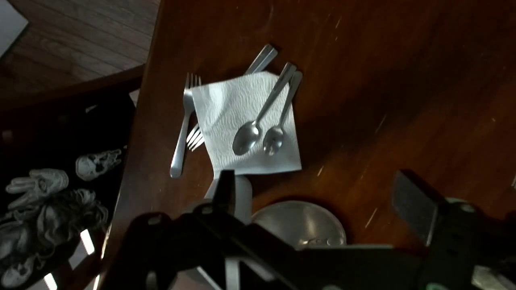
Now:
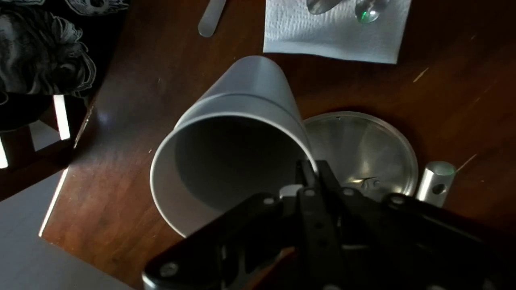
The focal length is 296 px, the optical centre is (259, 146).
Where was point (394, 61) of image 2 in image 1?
[300, 168]
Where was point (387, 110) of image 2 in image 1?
[308, 195]
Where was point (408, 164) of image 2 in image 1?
[334, 225]
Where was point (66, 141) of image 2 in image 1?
[92, 255]
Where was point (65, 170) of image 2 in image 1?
[96, 278]
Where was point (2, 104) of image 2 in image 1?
[51, 256]
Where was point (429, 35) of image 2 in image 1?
[316, 149]
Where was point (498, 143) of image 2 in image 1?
[387, 200]
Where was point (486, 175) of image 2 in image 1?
[389, 220]
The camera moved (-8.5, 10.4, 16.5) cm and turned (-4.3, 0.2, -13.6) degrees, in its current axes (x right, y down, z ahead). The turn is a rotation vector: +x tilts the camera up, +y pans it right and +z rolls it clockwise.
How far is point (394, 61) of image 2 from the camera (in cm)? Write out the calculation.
Same point in image 1: (300, 168)
Lens distortion: small
Without the rotation = (300, 168) rotated by (4.3, -0.2, 13.6) degrees = (295, 155)
Parallax in x = 295 - 394 = -99 px
Pixels from centre = 295 - 259 = 36 px
Depth = (focal length * move right - pixels from centre * move ahead) / parallax = (296 * (-8.5) - 36 * 16.5) / (-99) = (-2516 - 594) / (-99) = -3110 / (-99) = 31.4 cm
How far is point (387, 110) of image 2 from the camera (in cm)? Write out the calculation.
Same point in image 1: (308, 195)
Lens distortion: small
Without the rotation = (308, 195) rotated by (4.3, -0.2, 13.6) degrees = (296, 182)
Parallax in x = 296 - 387 = -91 px
Pixels from centre = 296 - 259 = 37 px
Depth = (focal length * move right - pixels from centre * move ahead) / parallax = (296 * (-8.5) - 37 * 16.5) / (-91) = (-2516 - 610.5) / (-91) = -3126.5 / (-91) = 34.4 cm
